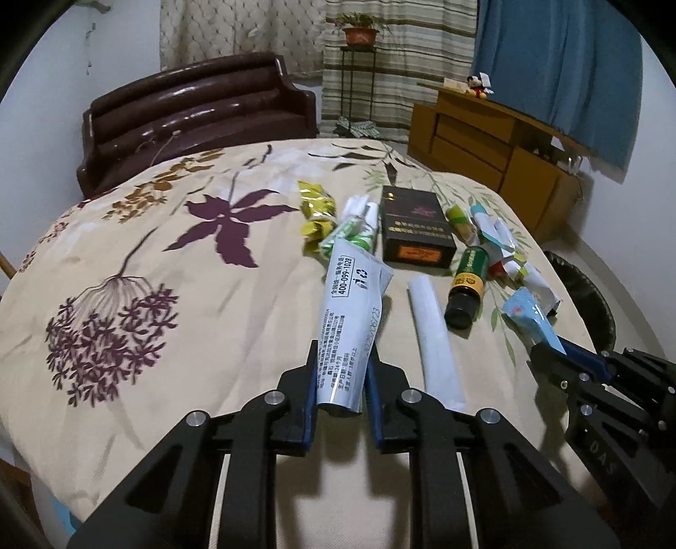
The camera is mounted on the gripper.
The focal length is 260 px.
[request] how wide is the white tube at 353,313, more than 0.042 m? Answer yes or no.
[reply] no
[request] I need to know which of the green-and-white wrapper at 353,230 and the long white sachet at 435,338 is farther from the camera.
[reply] the green-and-white wrapper
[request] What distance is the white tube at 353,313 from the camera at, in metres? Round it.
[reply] about 0.11 m
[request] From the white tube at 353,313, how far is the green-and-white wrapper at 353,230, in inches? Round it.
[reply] about 4 in
